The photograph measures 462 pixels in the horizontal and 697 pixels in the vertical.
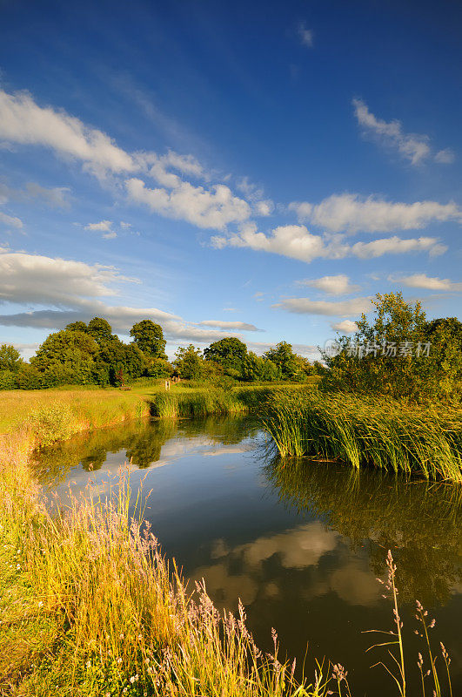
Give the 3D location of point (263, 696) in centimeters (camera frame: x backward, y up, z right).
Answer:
(-294, -302, 28)

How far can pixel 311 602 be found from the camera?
5.27 meters

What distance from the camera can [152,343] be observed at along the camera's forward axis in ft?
214

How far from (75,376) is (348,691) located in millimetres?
49130

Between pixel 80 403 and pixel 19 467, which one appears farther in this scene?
pixel 80 403

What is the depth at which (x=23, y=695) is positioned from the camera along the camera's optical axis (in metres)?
3.05

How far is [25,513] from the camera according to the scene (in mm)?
7023

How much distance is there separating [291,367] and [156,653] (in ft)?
176

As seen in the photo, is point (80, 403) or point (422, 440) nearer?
point (422, 440)

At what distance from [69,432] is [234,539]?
43.6ft

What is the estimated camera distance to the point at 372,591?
5.54 m

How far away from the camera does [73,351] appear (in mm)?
50844

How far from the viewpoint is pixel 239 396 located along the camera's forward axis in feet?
100

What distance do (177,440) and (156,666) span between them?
50.4 feet

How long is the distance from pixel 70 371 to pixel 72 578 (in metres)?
46.4

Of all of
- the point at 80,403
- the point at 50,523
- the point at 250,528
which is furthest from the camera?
the point at 80,403

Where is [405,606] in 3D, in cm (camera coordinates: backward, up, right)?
(-508, -388, 262)

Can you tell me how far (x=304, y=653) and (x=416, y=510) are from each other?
5.95m

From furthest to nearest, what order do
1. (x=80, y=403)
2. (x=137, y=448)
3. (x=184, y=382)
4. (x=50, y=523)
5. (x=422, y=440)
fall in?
(x=184, y=382) → (x=80, y=403) → (x=137, y=448) → (x=422, y=440) → (x=50, y=523)

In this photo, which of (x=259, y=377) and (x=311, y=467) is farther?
(x=259, y=377)

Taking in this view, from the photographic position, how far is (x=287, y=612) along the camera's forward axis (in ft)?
16.6

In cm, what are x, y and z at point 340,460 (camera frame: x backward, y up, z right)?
(-1364, -452, 443)

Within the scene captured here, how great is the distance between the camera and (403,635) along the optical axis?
4.55 m
